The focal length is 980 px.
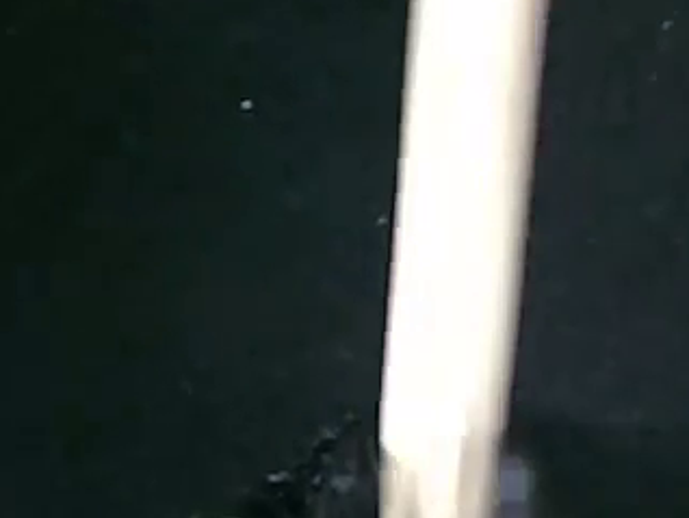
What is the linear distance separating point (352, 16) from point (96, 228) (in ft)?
0.121

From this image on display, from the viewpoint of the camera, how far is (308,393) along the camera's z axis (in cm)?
11.8

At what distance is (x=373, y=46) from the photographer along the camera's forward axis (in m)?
0.107

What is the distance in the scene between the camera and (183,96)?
0.360 feet

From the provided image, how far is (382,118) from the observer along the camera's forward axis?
109mm

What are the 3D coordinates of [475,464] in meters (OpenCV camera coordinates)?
(0.016, 0.025, 0.115)

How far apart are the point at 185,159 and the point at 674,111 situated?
0.054m

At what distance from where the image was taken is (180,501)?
4.87 inches

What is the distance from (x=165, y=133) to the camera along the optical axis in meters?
0.111

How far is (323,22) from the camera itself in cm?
10.7

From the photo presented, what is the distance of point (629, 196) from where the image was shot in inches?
4.27

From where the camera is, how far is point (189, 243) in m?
0.114

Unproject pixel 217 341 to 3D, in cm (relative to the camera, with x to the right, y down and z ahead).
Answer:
(-1.5, 1.0, 11.7)

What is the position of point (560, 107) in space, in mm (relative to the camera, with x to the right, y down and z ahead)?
(23, -17, 106)

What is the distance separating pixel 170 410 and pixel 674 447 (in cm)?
6.2

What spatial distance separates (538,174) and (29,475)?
0.071m

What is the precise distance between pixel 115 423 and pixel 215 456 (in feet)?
0.040
